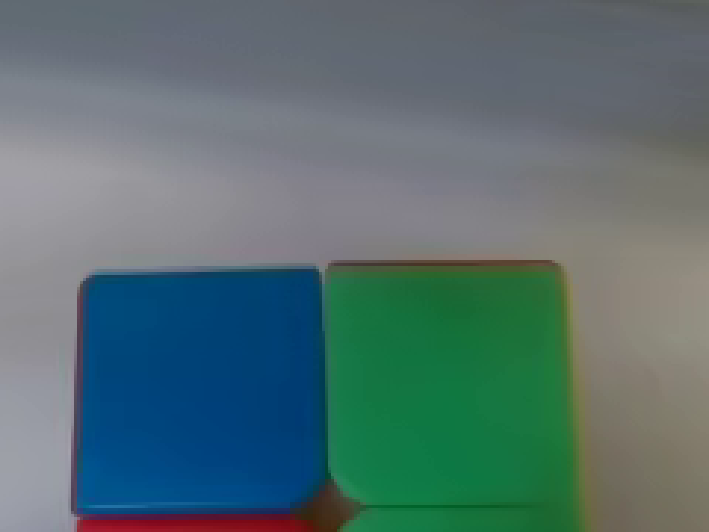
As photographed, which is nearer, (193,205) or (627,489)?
(627,489)

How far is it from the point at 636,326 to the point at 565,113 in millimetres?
52

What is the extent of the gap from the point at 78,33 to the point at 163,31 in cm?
1.8

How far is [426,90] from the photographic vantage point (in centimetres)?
21.4

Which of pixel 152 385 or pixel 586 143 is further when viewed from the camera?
pixel 586 143

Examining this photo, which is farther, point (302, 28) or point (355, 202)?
point (302, 28)

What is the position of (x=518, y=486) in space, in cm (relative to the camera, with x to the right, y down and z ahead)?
(1.5, 2.0, 8.6)

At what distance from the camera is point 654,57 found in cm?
22.4

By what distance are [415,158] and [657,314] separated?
58mm

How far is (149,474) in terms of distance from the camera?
8.6cm

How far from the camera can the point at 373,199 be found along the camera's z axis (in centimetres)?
19.9

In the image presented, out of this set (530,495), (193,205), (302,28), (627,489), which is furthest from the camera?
(302,28)

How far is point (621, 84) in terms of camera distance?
0.722ft

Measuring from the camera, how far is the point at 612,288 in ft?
0.636

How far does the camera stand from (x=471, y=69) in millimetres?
218

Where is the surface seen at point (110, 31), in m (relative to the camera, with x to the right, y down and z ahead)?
(-0.053, -0.051, 0.214)

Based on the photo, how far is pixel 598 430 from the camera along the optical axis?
0.178 metres

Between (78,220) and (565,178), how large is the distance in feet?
0.328

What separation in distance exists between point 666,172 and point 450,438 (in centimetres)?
13.9

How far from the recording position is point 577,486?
0.284ft

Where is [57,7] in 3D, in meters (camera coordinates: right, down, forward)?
(-0.065, -0.056, 0.216)

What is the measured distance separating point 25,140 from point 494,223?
0.097 m

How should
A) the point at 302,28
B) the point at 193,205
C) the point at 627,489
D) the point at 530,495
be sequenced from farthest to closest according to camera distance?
the point at 302,28 > the point at 193,205 > the point at 627,489 > the point at 530,495
